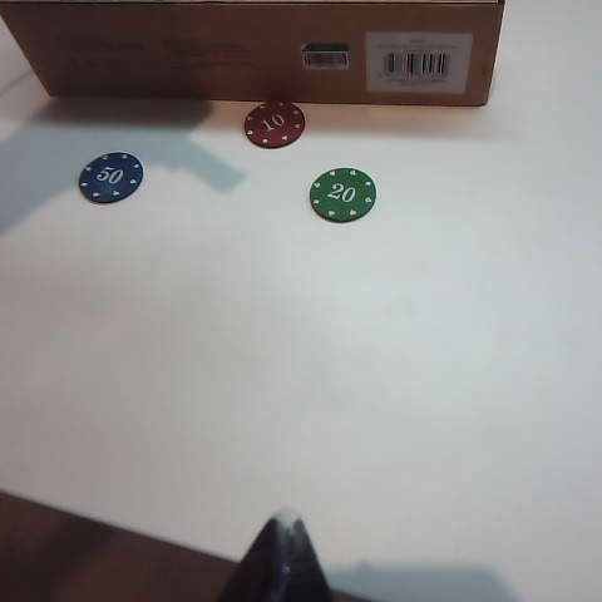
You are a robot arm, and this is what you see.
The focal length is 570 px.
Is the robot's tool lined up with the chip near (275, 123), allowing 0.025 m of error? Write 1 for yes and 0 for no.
0

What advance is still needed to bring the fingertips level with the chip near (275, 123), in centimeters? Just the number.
30.2

